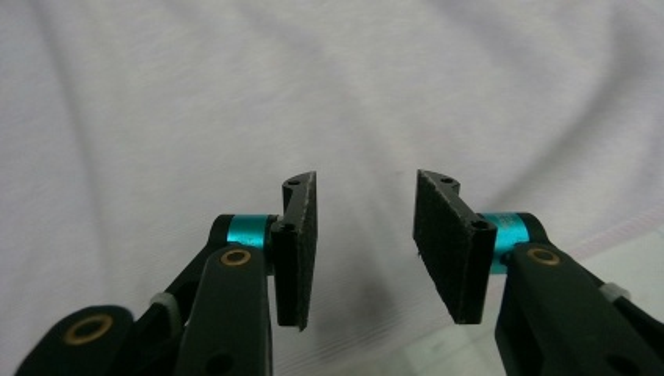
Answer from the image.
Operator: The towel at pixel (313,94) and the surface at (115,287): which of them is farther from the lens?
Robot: The towel at pixel (313,94).
